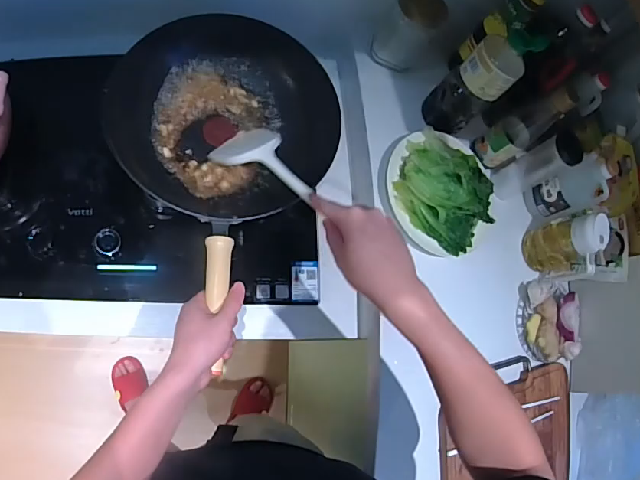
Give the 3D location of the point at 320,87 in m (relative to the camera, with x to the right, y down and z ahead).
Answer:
(0.011, -0.215, 0.654)

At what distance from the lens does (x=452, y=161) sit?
73.4 cm

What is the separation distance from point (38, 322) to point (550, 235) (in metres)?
0.862

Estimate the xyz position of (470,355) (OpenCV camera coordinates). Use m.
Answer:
(0.147, 0.102, 0.424)

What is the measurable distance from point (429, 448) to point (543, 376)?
244mm

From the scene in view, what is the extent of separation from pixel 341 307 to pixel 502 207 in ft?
1.083

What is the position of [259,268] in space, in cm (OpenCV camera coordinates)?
(-9.7, 4.6, 75.3)

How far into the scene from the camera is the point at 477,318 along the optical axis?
73.7 cm

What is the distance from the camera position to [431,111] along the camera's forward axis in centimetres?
78.0

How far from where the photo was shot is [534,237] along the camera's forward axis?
807mm

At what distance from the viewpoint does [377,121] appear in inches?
30.24

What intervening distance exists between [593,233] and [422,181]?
293 mm

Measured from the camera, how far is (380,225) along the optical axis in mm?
470

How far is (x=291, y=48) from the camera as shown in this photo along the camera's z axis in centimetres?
65.8

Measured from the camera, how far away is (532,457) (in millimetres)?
390

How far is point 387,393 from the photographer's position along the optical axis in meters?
0.682
